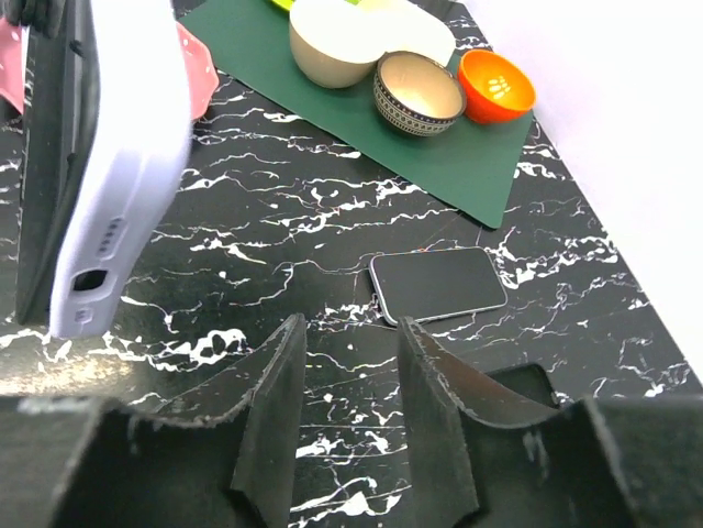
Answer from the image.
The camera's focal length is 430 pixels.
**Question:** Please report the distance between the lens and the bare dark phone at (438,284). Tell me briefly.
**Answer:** The bare dark phone at (438,284) appears at a camera distance of 43.1 cm.

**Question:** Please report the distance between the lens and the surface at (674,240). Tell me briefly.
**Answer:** The surface at (674,240) appears at a camera distance of 51.0 cm.

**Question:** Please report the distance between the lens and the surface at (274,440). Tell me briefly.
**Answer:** The surface at (274,440) appears at a camera distance of 9.2 cm.

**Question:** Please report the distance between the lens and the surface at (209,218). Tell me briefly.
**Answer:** The surface at (209,218) appears at a camera distance of 39.0 cm.

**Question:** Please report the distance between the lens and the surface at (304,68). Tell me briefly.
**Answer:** The surface at (304,68) appears at a camera distance of 49.7 cm.

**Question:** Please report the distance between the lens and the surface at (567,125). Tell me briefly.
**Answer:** The surface at (567,125) appears at a camera distance of 61.8 cm.

